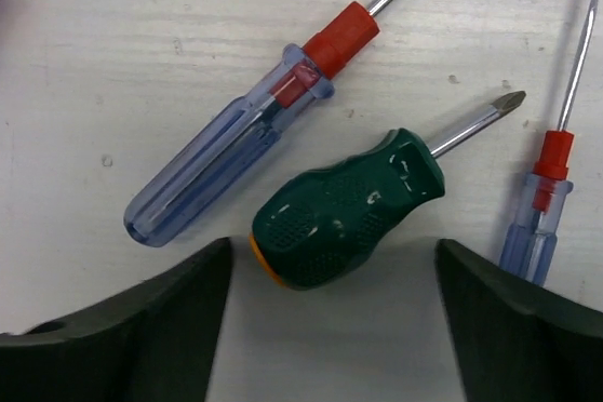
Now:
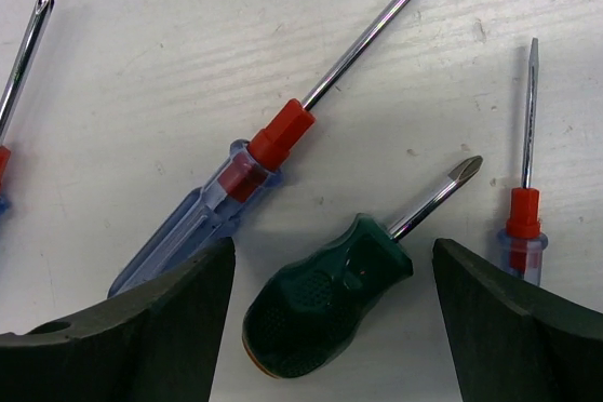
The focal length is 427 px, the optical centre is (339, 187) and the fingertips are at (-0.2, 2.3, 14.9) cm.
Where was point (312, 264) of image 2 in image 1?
[343, 169]
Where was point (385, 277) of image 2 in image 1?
[418, 191]
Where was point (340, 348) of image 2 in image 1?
[360, 261]
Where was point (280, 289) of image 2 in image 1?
[306, 187]
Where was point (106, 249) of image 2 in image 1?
[92, 131]
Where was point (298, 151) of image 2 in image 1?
[351, 63]
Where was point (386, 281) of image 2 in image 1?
[418, 196]
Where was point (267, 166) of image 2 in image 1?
[324, 73]
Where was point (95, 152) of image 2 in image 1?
[102, 15]
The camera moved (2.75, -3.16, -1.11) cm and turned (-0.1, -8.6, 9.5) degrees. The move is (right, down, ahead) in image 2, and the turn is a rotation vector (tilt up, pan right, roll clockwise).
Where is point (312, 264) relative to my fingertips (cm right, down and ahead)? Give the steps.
Match in image 1: (343, 169)
Lens distortion: small
Corrected for the turn = (343, 169) rotated by (0.1, 8.6, -9.5) degrees = (404, 162)
Disparity in y = 162 - 264 = -102 px
Pixels from centre = 162 - 187 = -25 px
Depth = (focal length * move down - pixels from centre * move ahead) / disparity = (427 * (-3.16) - (-25) * (-1.11)) / (-102) = (-1349.32 - 27.75) / (-102) = -1377.07 / (-102) = 13.5 cm
Right of the camera = (x - centre x) * depth / focal length = (312 - 339) * 13.5 / 427 = -0.9 cm
Down from the camera = (y - centre y) * depth / focal length = (264 - 187) * 13.5 / 427 = 2.4 cm
From the fingertips = (right, down, depth) - fingertips = (-0.9, 2.4, 13.5) - (-0.2, 2.3, 14.9) = (-0.7, 0.1, -1.4) cm
Would the fingertips close on that exact spot? yes
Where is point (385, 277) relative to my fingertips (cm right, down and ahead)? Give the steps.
Match in image 1: (418, 191)
Lens distortion: small
Corrected for the turn = (418, 191) rotated by (0.1, 8.6, -9.5) degrees = (486, 171)
Disparity in y = 171 - 277 = -106 px
Pixels from centre = 171 - 187 = -16 px
Depth = (focal length * move down - pixels from centre * move ahead) / disparity = (427 * (-3.16) - (-16) * (-1.11)) / (-106) = (-1349.32 - 17.76) / (-106) = -1367.08 / (-106) = 12.9 cm
Right of the camera = (x - centre x) * depth / focal length = (385 - 339) * 12.9 / 427 = 1.4 cm
Down from the camera = (y - centre y) * depth / focal length = (277 - 187) * 12.9 / 427 = 2.7 cm
From the fingertips = (right, down, depth) - fingertips = (1.4, 2.7, 12.9) - (-0.2, 2.3, 14.9) = (1.6, 0.4, -2.0) cm
Would the fingertips close on that exact spot? maybe
